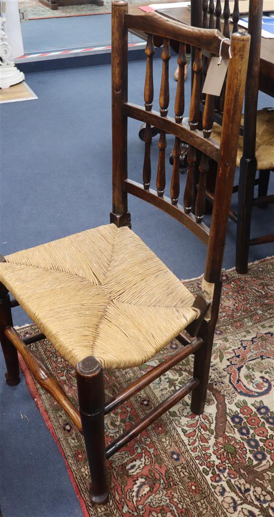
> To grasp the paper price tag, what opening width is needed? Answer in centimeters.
4 cm
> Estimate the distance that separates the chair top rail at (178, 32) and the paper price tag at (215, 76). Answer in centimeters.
14 cm
